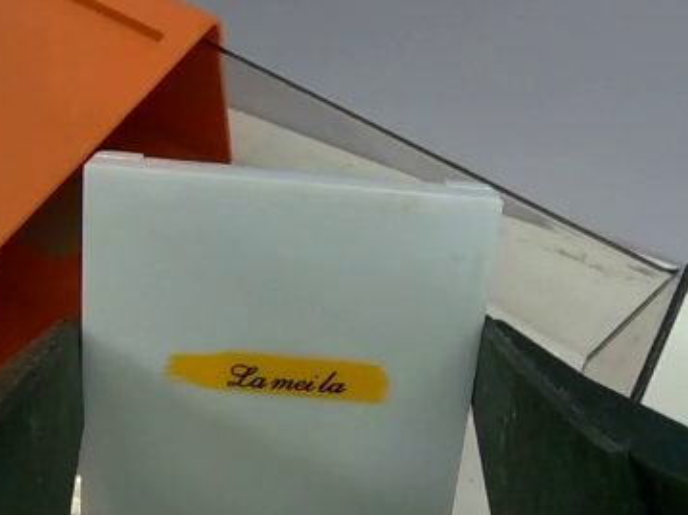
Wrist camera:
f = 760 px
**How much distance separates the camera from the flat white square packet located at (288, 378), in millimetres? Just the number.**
140

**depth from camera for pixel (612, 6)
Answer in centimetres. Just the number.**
33

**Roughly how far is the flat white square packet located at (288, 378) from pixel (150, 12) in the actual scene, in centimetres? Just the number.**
12

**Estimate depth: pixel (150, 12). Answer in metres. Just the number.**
0.21

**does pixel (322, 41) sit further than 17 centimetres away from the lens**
Yes

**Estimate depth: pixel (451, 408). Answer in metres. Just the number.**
0.14

